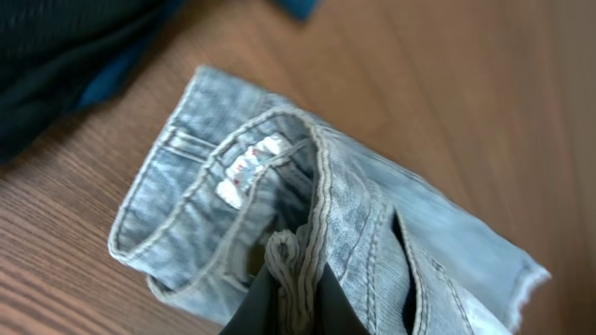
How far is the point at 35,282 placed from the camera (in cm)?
14.1

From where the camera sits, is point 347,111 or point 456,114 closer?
point 347,111

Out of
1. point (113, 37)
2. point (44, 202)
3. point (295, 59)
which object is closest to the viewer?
point (113, 37)

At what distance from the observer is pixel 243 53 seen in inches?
7.07

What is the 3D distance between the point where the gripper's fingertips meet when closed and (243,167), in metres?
0.08

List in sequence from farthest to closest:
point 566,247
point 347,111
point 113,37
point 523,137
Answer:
point 566,247 > point 523,137 > point 347,111 > point 113,37

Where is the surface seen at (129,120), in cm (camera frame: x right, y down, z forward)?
(-8.6, -2.4, 15.3)

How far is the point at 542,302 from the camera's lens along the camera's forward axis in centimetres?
50.2

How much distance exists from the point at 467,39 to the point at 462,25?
0.049 feet

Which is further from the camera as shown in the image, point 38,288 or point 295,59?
point 295,59

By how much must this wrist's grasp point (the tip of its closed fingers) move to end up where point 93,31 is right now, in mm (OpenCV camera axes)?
(-75, -84, 15)

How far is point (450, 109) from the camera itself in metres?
0.29

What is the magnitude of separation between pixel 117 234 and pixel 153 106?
0.221 ft

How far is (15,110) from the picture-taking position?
4.17 inches

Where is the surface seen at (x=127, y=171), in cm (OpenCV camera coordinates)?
(-8.9, 0.2, 15.5)

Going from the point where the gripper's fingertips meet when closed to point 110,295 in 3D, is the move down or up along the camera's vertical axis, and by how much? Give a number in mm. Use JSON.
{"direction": "down", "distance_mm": 34}

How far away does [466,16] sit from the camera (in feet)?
0.95

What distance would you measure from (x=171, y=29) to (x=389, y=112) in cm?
17.2

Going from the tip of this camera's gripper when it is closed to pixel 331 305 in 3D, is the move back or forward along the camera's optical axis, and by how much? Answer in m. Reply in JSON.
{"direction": "back", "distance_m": 0.030}

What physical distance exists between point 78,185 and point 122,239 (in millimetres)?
33

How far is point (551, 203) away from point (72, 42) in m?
0.60

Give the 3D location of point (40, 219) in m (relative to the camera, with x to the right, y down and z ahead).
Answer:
(-0.120, 0.024, 0.139)

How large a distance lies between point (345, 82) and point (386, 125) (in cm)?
5.4

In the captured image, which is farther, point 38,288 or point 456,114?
point 456,114

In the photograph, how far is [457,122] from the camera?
305mm

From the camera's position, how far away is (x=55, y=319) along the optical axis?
0.484ft

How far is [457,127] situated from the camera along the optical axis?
1.004 ft
